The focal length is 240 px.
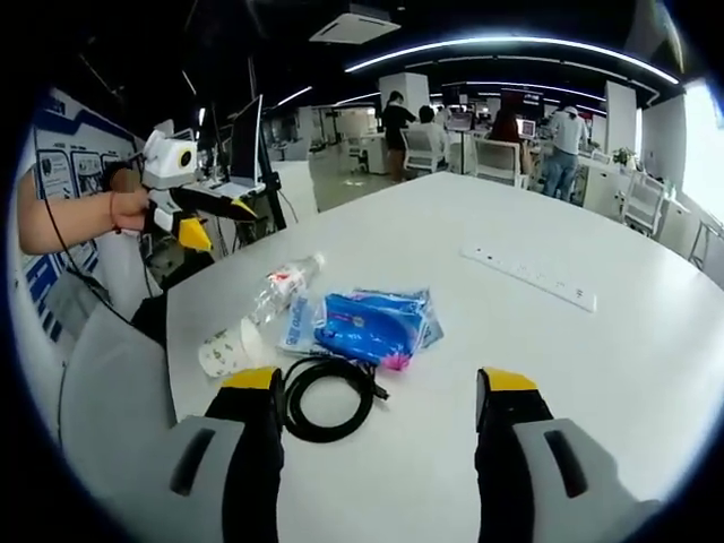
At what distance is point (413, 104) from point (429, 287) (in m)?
5.128

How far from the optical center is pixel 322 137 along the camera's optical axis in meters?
4.707

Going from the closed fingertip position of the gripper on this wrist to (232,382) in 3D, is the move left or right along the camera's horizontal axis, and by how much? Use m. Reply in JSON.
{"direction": "left", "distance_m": 0.073}

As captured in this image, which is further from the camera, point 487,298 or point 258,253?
point 258,253

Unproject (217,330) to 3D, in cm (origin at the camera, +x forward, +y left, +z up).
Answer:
(33.5, 26.7, -11.4)

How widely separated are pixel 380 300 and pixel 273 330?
17.1cm

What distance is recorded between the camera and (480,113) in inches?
111.59

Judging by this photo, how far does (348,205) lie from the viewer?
75.9 centimetres

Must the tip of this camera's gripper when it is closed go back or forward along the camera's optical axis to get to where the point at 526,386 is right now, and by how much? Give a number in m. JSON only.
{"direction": "back", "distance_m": 0.058}

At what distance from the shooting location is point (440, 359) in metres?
0.268

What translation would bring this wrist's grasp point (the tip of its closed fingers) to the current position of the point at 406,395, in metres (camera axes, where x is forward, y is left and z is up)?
(0.106, -0.025, -0.089)

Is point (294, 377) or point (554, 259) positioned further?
point (554, 259)

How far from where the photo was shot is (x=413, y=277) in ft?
1.347

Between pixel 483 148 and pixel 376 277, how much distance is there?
1995 millimetres

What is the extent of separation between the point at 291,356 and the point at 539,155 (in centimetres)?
289.0

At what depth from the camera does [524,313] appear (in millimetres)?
303

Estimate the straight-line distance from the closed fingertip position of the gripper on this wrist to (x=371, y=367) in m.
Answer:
0.149

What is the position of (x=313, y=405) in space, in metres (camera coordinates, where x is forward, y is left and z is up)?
(0.230, 0.067, -0.159)

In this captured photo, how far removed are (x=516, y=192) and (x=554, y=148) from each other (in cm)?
187.7

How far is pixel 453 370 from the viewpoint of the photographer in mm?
252

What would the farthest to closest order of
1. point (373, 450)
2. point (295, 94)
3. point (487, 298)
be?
point (295, 94), point (487, 298), point (373, 450)

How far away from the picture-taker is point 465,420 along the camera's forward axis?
0.196m

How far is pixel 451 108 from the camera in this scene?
288.0 cm

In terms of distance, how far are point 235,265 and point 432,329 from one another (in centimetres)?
47.8

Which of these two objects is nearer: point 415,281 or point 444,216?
point 415,281

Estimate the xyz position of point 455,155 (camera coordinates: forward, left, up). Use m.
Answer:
(3.252, -1.253, 1.675)

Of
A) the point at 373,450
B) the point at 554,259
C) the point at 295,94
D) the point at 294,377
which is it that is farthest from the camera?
the point at 295,94
